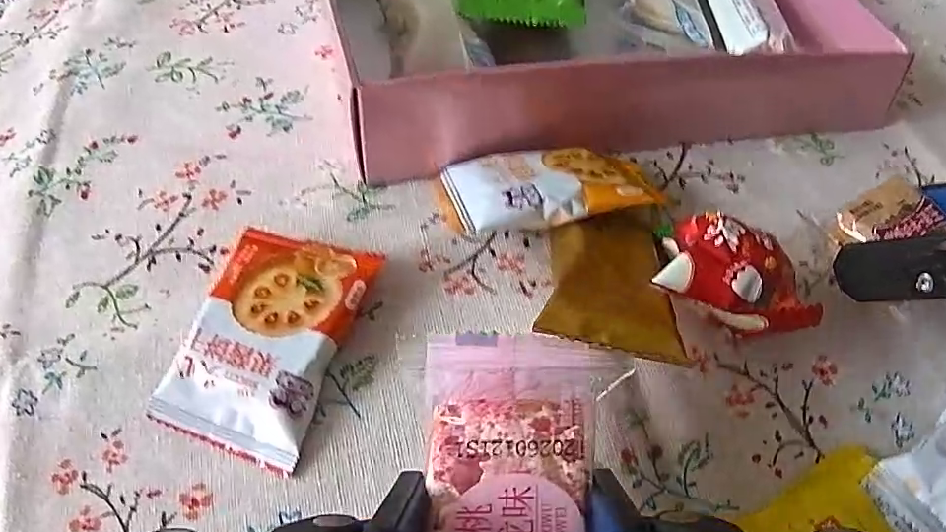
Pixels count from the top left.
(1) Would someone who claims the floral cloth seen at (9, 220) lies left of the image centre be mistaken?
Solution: No.
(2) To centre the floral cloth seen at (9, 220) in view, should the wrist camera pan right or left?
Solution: Left.
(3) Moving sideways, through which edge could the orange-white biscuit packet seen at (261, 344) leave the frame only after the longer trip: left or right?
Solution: Right.
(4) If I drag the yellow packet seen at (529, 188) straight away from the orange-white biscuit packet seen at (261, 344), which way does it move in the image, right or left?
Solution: Right.
